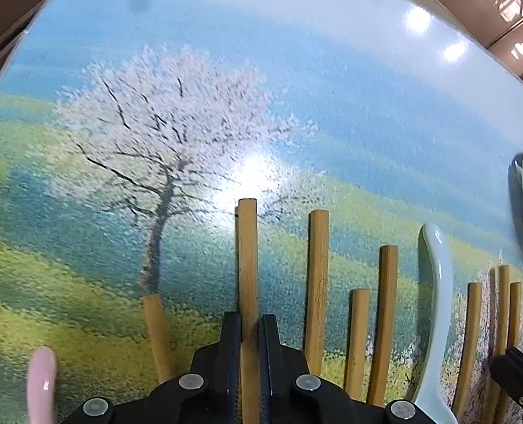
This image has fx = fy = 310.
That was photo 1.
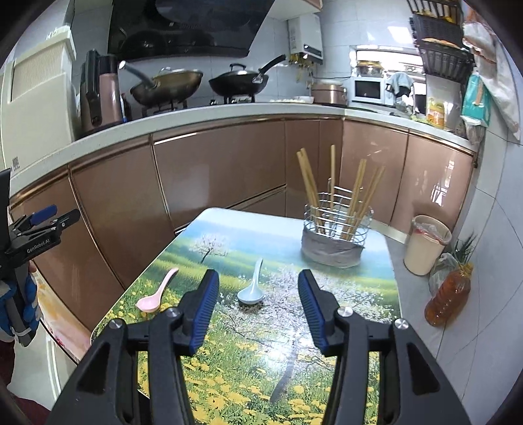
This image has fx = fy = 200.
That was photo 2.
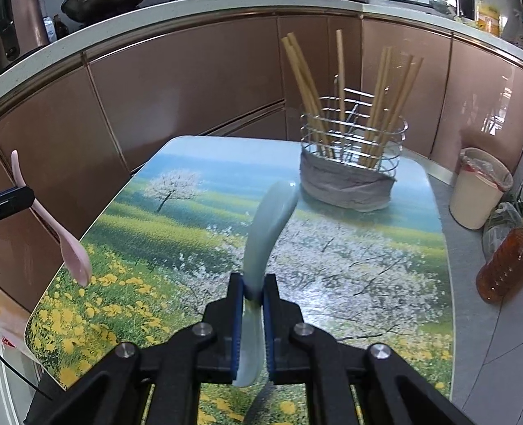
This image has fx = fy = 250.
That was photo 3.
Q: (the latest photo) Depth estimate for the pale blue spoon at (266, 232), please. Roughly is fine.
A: About 0.09 metres
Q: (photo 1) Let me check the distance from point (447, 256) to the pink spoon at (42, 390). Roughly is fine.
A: About 0.21 metres
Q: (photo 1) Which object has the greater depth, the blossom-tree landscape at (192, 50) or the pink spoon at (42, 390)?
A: The blossom-tree landscape
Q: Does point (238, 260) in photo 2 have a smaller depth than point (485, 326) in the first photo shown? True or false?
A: False
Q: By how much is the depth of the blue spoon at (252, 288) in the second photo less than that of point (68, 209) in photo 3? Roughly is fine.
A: 0.10 metres
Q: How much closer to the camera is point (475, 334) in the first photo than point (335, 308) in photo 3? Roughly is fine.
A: 0.11 metres
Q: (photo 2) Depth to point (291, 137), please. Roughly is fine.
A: About 0.86 metres
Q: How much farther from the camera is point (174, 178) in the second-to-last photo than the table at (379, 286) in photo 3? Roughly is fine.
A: 0.30 metres
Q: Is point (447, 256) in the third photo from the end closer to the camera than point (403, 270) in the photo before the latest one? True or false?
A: True
